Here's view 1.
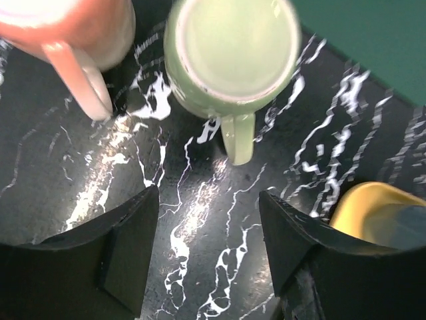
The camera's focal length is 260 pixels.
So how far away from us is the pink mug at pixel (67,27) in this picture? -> 137 millimeters
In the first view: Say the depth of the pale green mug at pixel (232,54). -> 147 millimeters
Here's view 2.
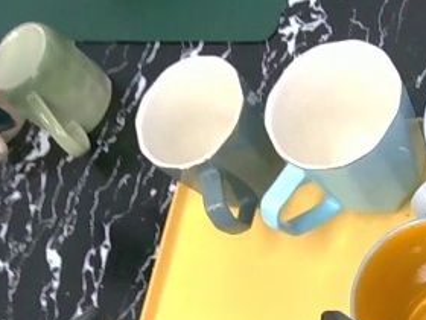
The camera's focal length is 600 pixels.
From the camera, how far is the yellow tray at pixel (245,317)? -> 439 millimeters
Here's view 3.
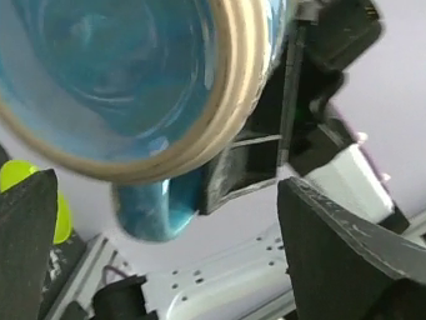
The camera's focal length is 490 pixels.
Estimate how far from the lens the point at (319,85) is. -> 354 millimeters
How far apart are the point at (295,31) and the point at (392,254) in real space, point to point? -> 177 millimeters
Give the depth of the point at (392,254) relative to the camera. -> 90 millimeters
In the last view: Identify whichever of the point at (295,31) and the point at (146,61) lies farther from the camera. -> the point at (295,31)
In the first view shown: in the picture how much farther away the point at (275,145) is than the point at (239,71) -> 102 millimeters
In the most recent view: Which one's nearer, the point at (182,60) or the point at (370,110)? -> the point at (182,60)
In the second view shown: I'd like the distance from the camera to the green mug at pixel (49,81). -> 562 millimeters
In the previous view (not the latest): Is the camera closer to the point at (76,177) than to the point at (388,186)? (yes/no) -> no
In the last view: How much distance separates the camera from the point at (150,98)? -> 132 millimeters
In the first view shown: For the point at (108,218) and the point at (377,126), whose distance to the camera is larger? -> the point at (377,126)
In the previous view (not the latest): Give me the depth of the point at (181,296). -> 474 millimeters
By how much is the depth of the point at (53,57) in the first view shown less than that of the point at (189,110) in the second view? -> 259 millimeters
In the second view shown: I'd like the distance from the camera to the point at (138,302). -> 497 millimeters
